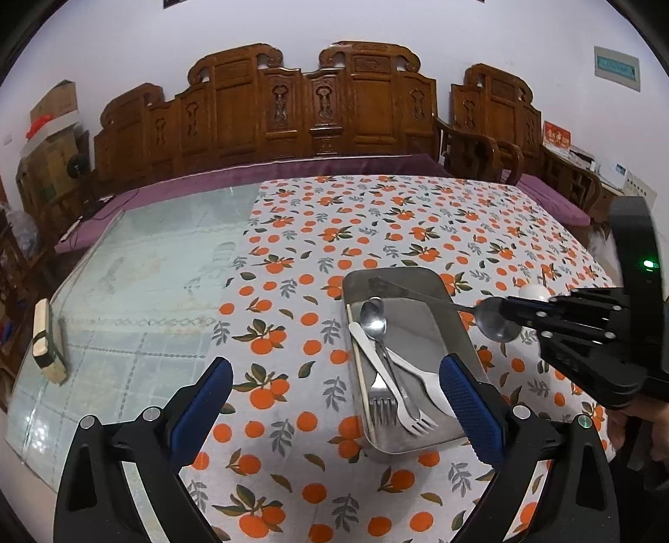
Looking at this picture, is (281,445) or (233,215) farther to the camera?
(233,215)

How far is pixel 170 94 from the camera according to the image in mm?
1016

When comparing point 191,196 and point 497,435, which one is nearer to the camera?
point 497,435

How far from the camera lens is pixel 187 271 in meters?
0.413

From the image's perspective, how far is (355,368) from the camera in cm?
25.9

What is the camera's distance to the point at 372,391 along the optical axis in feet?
0.810

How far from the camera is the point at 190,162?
1195 millimetres

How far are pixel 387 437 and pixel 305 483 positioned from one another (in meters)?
0.089

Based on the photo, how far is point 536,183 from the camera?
1.101 meters

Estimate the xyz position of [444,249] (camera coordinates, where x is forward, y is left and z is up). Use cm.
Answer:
(43.6, -19.4, 4.0)

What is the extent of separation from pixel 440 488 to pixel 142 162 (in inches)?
70.72

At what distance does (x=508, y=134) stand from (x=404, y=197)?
126.0 centimetres

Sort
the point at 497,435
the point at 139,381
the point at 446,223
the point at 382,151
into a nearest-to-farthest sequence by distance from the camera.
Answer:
the point at 497,435 → the point at 139,381 → the point at 446,223 → the point at 382,151

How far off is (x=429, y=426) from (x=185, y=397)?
0.749 feet

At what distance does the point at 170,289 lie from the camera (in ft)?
1.247

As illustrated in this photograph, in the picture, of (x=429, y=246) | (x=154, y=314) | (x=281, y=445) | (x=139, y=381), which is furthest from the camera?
(x=429, y=246)

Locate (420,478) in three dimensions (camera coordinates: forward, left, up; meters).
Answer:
(0.175, -0.078, -0.188)

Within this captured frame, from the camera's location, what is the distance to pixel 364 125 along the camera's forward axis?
1.187 metres

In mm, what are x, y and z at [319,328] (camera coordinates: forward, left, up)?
(315, 19, -70)

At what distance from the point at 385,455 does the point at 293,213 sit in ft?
1.548

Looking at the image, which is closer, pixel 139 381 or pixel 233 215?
pixel 139 381

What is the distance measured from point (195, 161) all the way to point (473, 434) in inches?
60.38

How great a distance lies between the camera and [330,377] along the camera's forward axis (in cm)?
26.4
